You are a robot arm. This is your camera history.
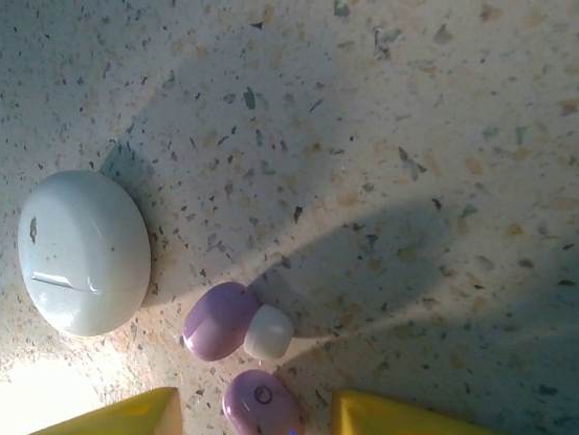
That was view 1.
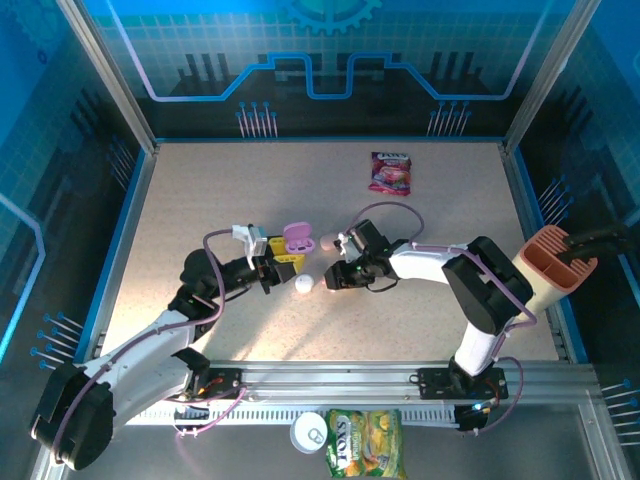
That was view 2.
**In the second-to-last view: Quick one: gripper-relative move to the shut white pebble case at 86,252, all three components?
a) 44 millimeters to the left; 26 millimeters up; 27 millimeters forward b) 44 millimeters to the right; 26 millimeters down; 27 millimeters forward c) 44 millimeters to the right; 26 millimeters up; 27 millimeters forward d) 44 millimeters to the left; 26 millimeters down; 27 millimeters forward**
a) 44 millimeters to the left; 26 millimeters up; 27 millimeters forward

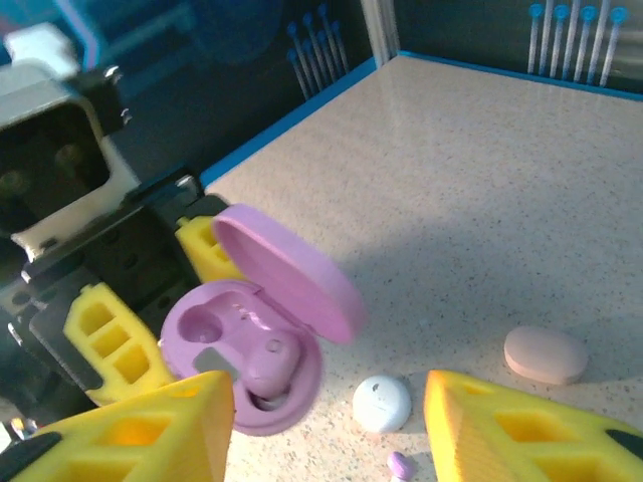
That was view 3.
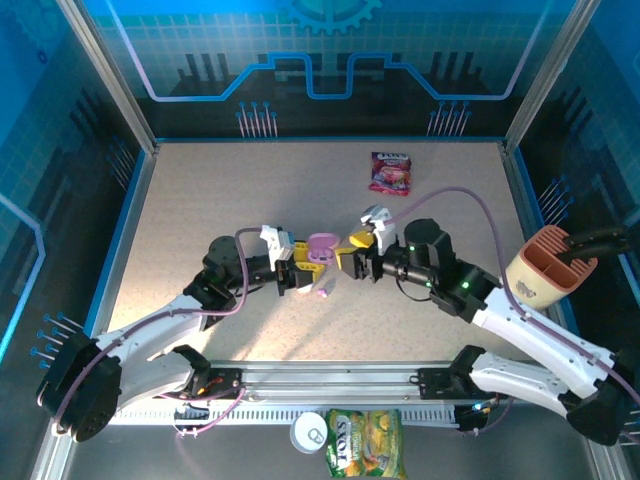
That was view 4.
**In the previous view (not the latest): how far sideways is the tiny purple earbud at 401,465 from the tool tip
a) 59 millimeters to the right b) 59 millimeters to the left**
a) 59 millimeters to the right

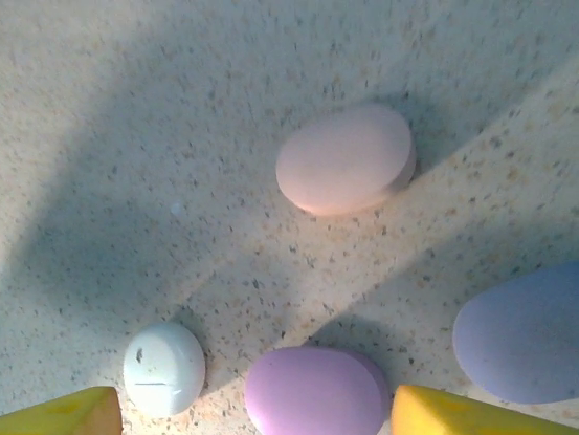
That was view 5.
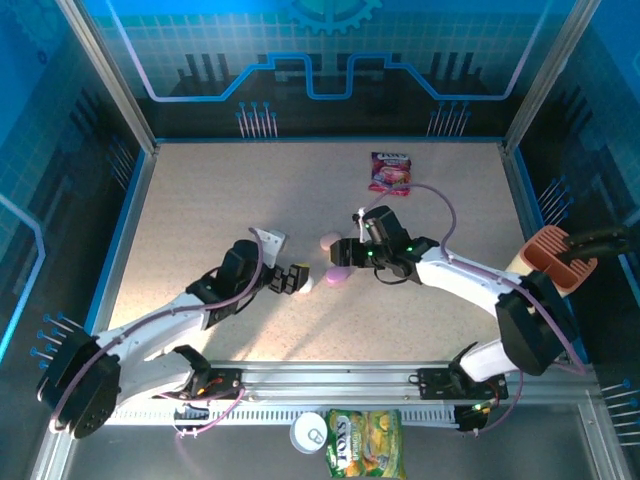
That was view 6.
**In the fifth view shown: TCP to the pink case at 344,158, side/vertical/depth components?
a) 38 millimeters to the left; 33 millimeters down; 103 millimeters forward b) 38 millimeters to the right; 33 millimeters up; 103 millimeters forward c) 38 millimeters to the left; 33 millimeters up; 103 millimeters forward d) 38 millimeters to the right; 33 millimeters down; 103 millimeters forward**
b) 38 millimeters to the right; 33 millimeters up; 103 millimeters forward

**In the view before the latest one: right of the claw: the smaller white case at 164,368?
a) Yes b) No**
b) No

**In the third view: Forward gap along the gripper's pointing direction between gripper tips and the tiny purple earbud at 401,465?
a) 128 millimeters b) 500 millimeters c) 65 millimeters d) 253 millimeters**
a) 128 millimeters

